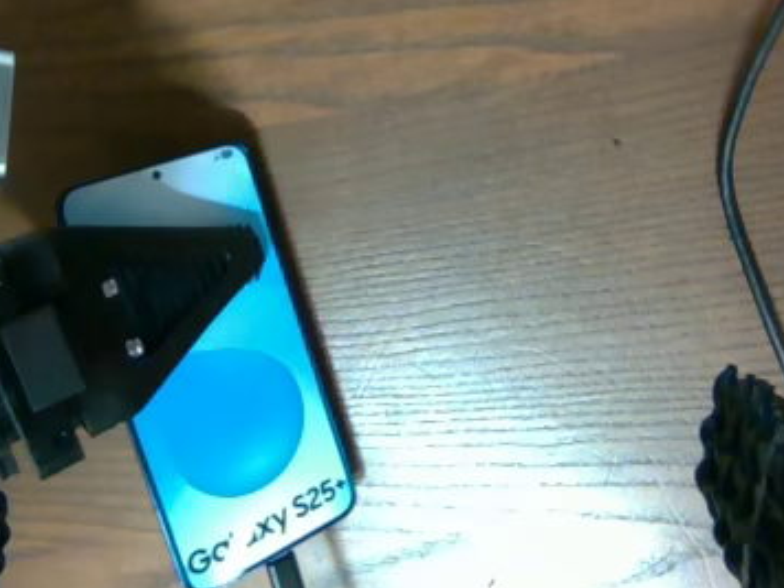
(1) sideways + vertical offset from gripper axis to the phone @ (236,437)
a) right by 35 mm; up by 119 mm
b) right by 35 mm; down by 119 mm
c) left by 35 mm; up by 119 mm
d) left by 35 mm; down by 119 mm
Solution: d)
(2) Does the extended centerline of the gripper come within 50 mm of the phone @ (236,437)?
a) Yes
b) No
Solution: b)
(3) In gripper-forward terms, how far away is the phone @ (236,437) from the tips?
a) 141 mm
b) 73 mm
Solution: a)
